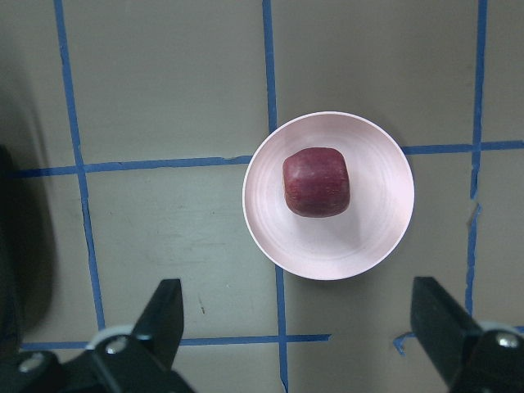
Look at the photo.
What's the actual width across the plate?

196 mm

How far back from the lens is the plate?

Estimated at 469 mm.

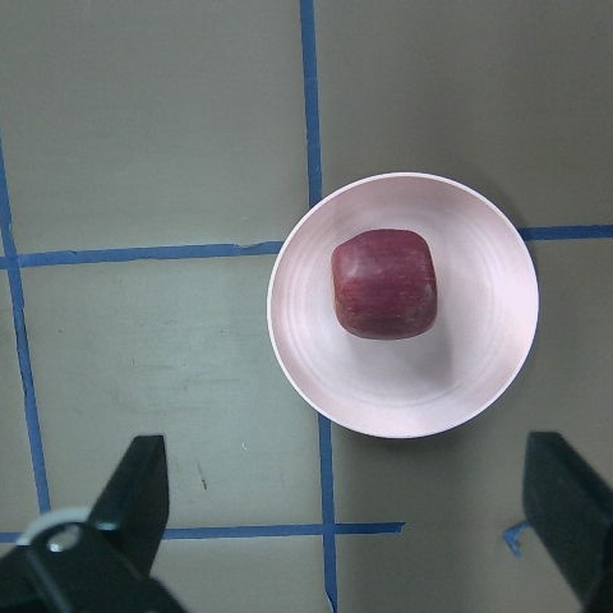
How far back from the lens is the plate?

Estimated at 465 mm.

